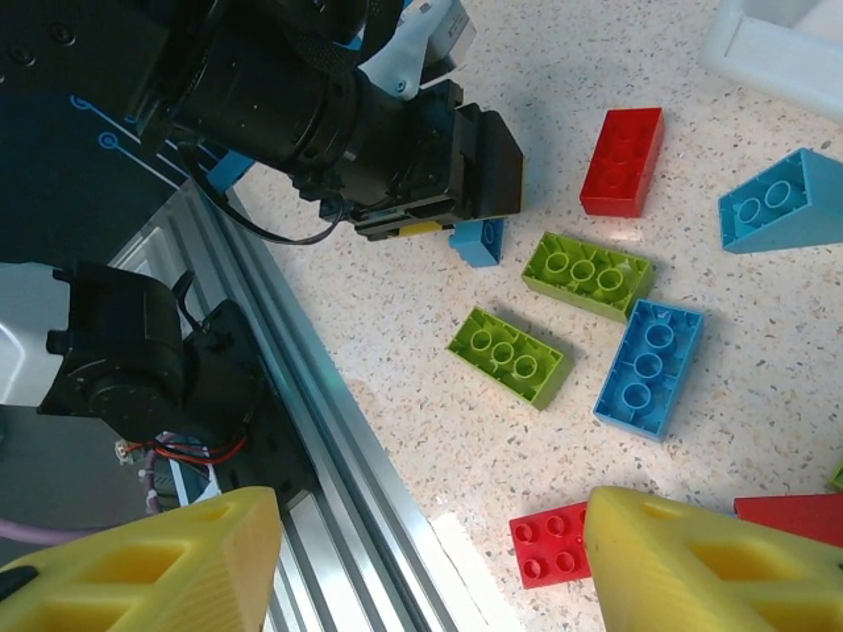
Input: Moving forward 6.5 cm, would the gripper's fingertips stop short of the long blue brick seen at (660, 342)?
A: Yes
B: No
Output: A: Yes
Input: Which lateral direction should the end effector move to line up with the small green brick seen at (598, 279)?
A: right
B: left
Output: A: right
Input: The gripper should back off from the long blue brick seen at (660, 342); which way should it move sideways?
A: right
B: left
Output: B: left
